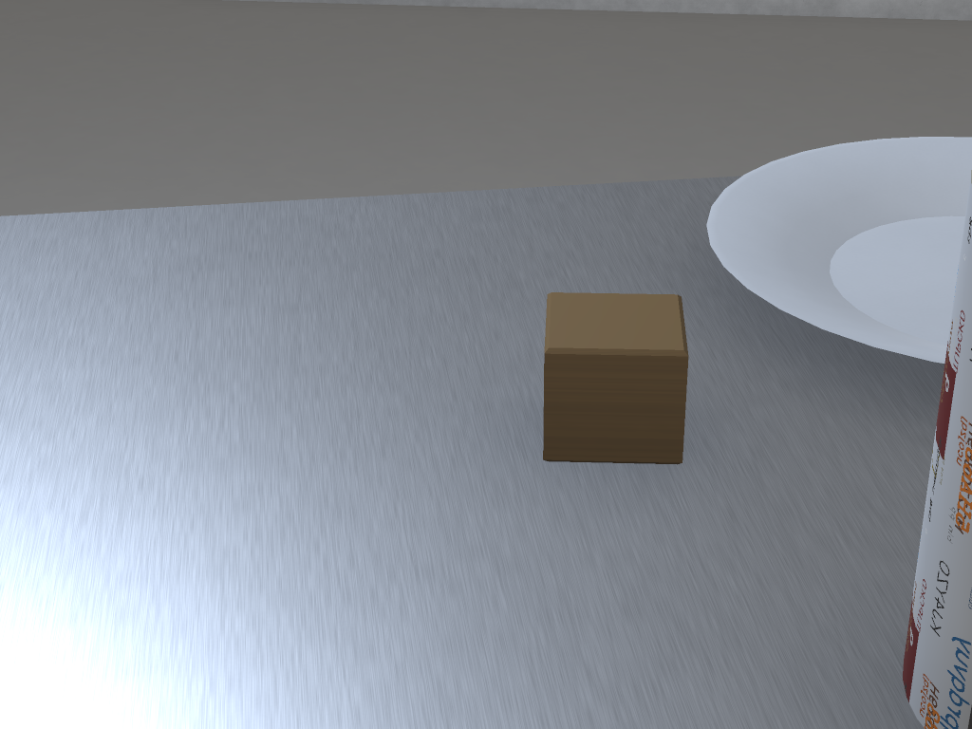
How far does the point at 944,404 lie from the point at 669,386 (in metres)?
0.124

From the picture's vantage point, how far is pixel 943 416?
0.329 m

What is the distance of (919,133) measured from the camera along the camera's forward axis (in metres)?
3.126

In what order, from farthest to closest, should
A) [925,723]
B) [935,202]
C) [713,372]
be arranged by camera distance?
[935,202] > [713,372] > [925,723]

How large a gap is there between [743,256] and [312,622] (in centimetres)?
21.7

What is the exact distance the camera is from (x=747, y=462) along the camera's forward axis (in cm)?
45.8

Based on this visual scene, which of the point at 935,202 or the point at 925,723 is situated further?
the point at 935,202

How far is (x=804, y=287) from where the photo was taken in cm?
53.6

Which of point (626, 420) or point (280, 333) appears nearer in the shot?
point (626, 420)

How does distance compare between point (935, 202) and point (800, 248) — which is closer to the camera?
point (800, 248)

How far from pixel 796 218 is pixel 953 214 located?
64 millimetres

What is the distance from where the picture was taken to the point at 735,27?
3760mm

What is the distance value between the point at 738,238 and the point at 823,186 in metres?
0.067

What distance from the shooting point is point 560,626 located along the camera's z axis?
39.2 cm

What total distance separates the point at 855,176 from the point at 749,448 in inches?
7.34

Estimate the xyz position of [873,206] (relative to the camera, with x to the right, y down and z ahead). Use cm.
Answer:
(14.2, -5.8, 60.3)

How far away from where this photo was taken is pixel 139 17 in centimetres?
386.2

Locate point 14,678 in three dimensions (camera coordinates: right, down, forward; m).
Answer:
(-0.108, 0.072, 0.377)

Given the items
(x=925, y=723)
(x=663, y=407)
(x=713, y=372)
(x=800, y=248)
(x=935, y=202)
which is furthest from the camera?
(x=935, y=202)

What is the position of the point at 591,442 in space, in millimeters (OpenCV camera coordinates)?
(29, 22, 454)

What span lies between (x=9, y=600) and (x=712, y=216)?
27.5 centimetres

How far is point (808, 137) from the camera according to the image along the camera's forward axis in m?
3.111

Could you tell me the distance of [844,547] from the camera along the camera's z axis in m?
0.421
